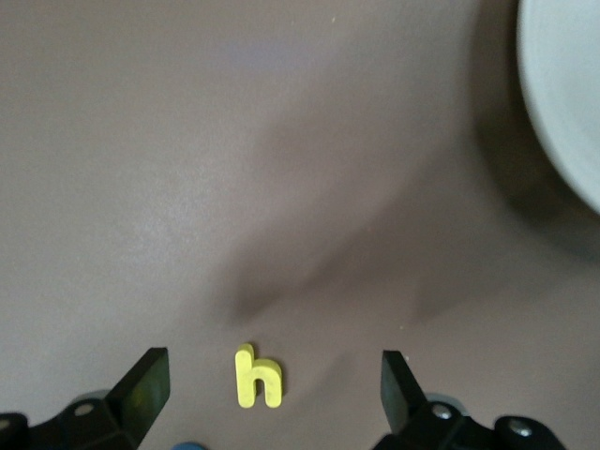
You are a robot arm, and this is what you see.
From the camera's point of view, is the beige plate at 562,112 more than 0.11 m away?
yep

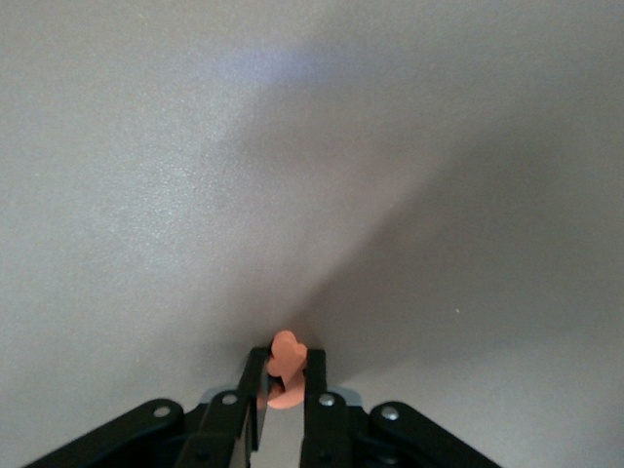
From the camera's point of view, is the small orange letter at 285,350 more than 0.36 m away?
nope

